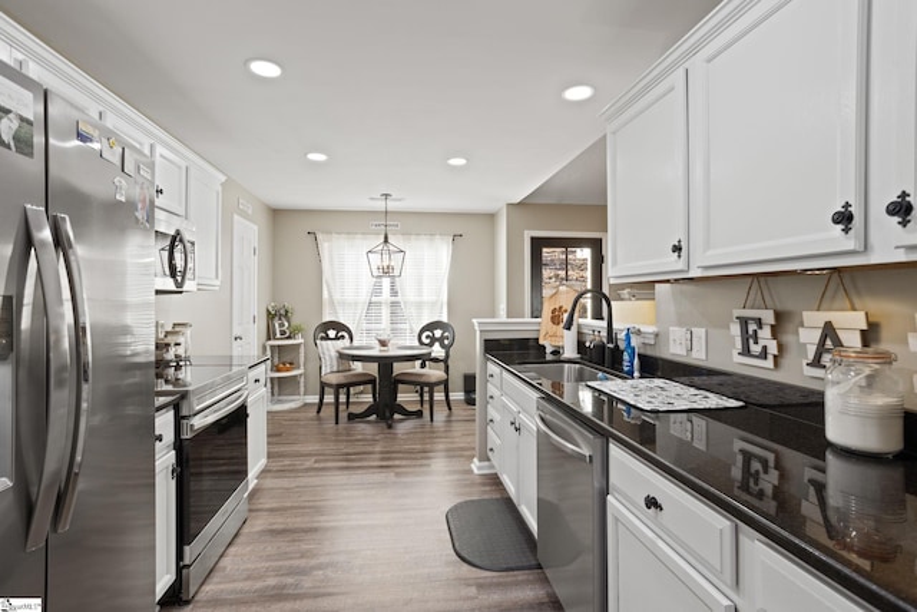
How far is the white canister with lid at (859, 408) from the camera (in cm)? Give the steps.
Endpoints: (864, 348), (864, 454)
Physical span ≈ 24.0 cm
Apparent span = 454 - 348 = 106 px
Focal length ≈ 460 px
Depth = focal length * physical span / apparent span = 460 * 24.0 / 106 = 104.2 cm
